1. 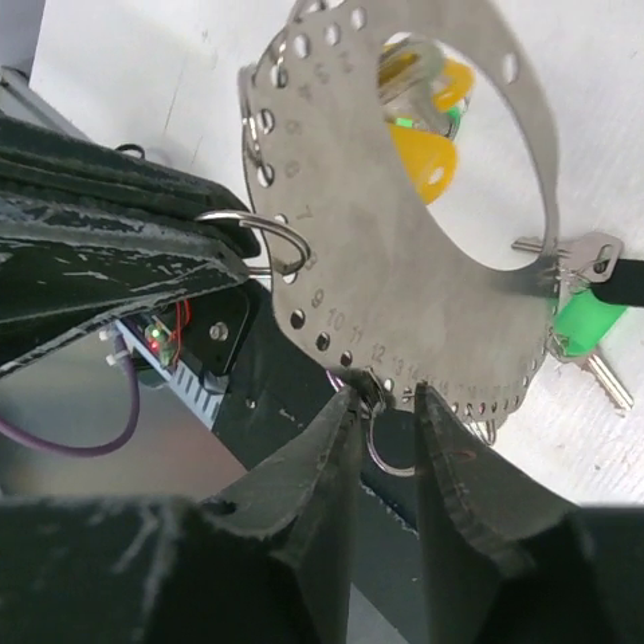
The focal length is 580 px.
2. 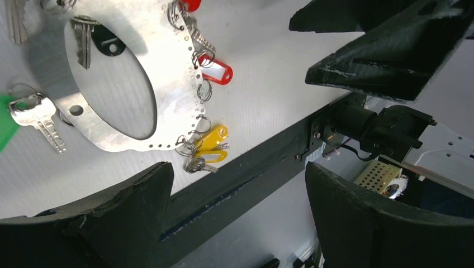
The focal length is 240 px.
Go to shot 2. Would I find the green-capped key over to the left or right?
left
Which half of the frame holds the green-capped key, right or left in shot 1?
right
